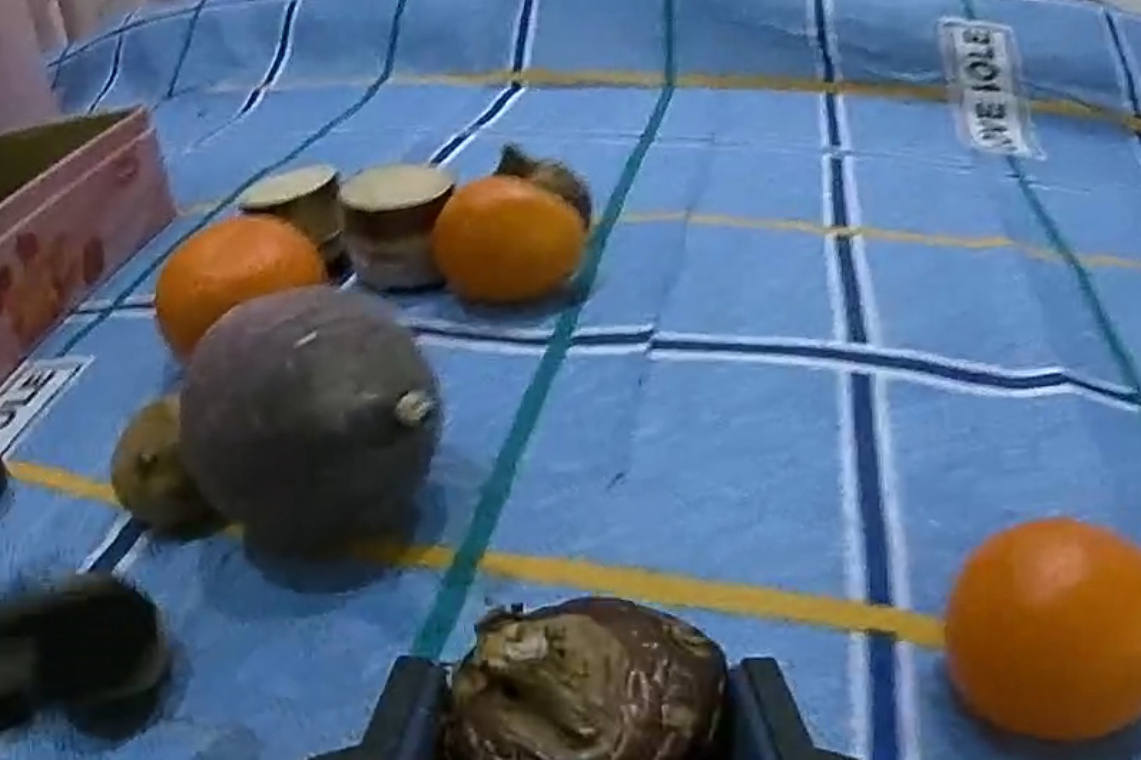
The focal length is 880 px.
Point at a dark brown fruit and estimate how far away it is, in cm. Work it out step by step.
Location: (587, 737)
Edges: (445, 724), (722, 735)
Size in the image = sqrt((722 - 445)**2 + (735 - 724)**2) = 277 px
Physical size ~ 3.5 cm
Distance = focal length * physical size / size in the image = 880 * 3.5 / 277 = 11.1 cm
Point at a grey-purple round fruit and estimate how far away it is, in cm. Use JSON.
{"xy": [308, 418], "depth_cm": 14.4}
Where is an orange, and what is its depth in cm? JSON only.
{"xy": [1060, 630], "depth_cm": 11.2}
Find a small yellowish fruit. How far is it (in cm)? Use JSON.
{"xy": [158, 465], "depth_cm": 16.6}
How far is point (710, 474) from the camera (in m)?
0.178
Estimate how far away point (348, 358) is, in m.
0.149
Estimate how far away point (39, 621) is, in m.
0.101
